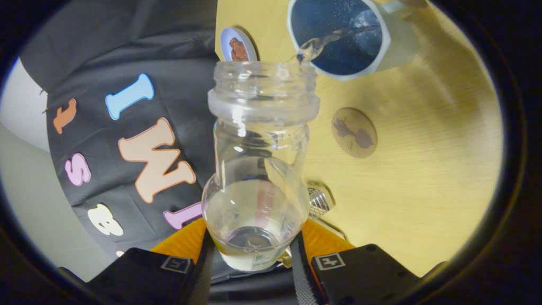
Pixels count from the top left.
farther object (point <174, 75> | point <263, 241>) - point <174, 75>
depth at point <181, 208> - 693 mm
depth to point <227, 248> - 91 mm
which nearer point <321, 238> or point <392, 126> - point <321, 238>
